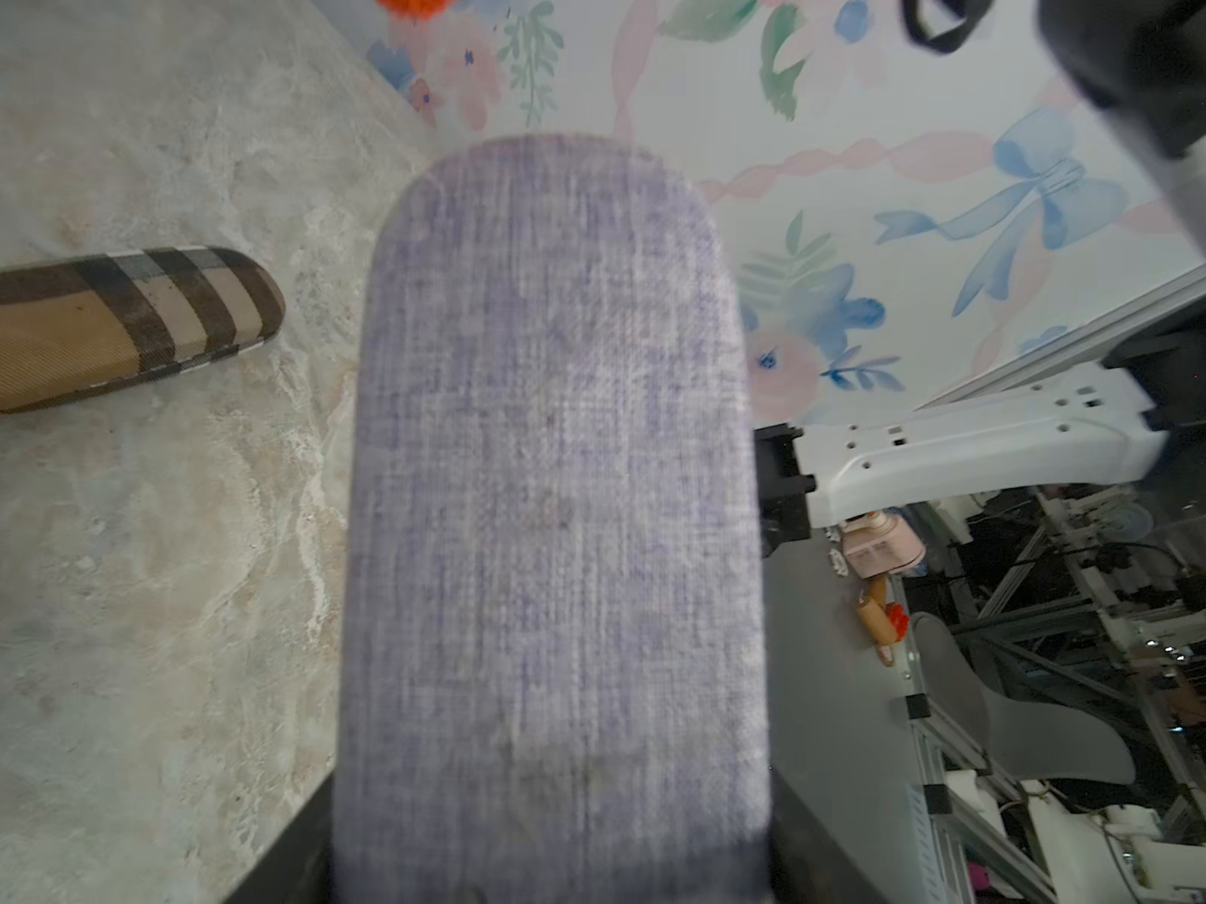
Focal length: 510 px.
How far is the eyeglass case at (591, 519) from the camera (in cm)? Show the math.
Physical size ≈ 5.6 cm
Opposite edges: (350, 519), (758, 519)
Size in the image = 758 - 350 = 408 px
Depth = focal length * physical size / size in the image = 510 * 5.6 / 408 = 7.0 cm
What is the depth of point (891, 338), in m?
0.627
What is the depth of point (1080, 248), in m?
0.522
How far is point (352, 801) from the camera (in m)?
0.064
